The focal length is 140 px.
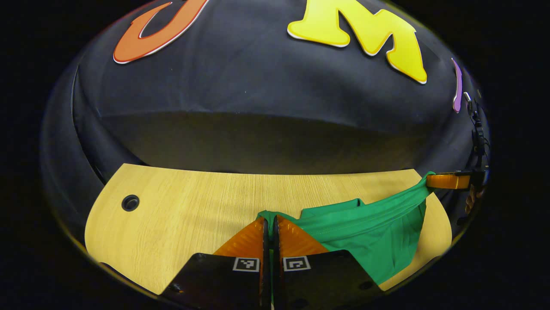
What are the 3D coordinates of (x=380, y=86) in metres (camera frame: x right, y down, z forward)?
(0.203, -0.153, 0.171)

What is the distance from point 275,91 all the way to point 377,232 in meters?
0.338

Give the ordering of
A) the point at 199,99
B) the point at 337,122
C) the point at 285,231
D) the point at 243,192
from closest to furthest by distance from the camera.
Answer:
the point at 285,231 → the point at 199,99 → the point at 337,122 → the point at 243,192

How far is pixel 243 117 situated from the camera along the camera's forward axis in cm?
21.7

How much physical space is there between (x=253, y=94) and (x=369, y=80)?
0.208 meters

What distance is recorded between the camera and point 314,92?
19.1 centimetres

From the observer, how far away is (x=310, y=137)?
0.256 meters

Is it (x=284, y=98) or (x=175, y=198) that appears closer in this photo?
(x=284, y=98)

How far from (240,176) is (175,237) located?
0.232 metres

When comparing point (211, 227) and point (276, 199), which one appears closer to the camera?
point (211, 227)

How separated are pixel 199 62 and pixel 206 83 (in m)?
0.044

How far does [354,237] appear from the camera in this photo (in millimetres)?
171

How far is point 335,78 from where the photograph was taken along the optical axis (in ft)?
0.556

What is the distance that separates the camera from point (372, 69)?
0.490 feet

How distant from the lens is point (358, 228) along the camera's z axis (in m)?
0.185

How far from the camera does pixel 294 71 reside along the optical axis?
16.3cm

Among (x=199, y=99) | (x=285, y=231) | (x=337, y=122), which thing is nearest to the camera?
(x=285, y=231)

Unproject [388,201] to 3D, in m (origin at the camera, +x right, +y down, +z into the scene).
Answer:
(0.271, 0.122, 0.229)

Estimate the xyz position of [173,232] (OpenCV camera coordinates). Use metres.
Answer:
(-0.207, 0.176, 0.182)

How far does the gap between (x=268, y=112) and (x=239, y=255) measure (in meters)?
0.215

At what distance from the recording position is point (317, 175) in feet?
1.141

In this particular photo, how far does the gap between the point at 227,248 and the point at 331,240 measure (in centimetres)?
19.4

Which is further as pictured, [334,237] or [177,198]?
[177,198]
